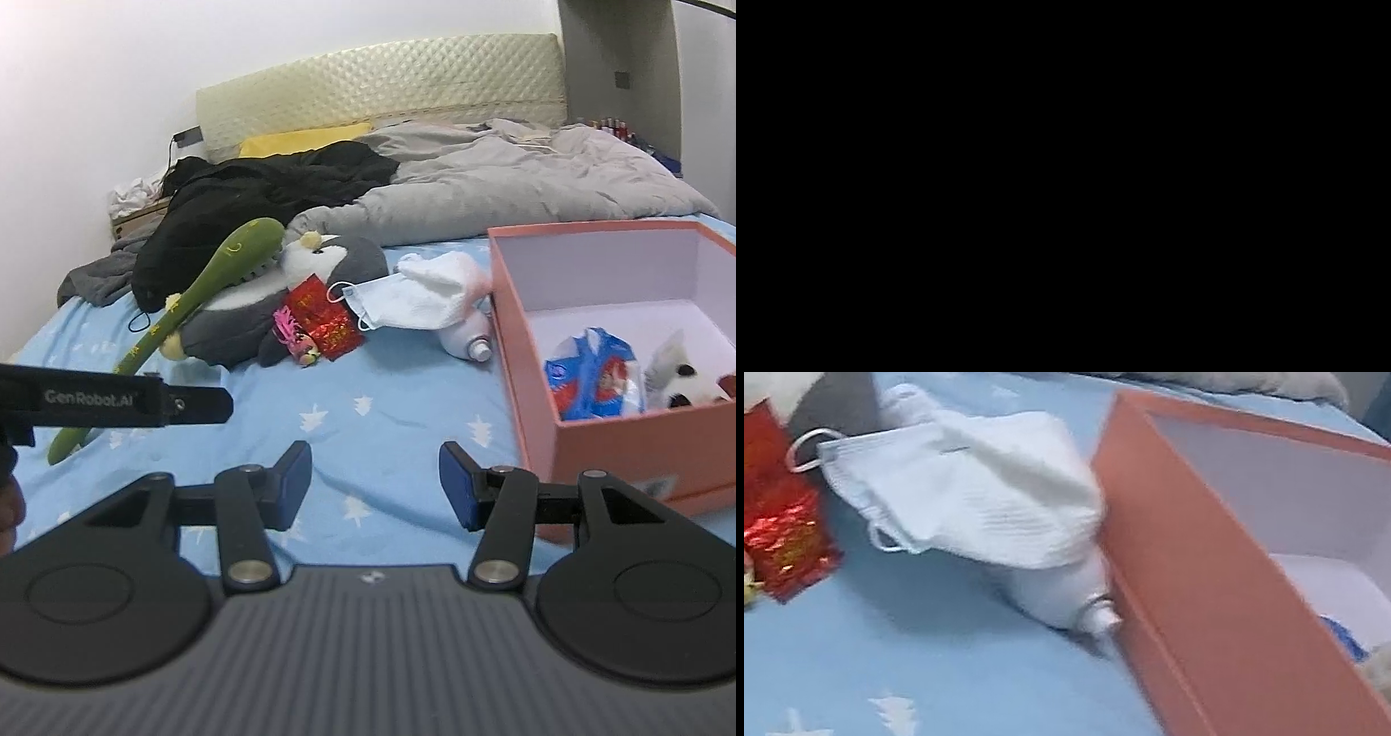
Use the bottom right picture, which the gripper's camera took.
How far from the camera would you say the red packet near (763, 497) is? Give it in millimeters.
Somewhere near 409 millimeters.

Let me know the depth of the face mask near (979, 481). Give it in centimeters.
Close to 43.8 centimeters.

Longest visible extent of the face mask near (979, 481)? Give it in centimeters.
It comes to about 15.3 centimeters.

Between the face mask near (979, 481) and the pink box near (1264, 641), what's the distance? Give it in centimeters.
Best guess: 18.0 centimeters.

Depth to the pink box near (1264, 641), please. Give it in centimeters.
About 35.0 centimeters from the camera.

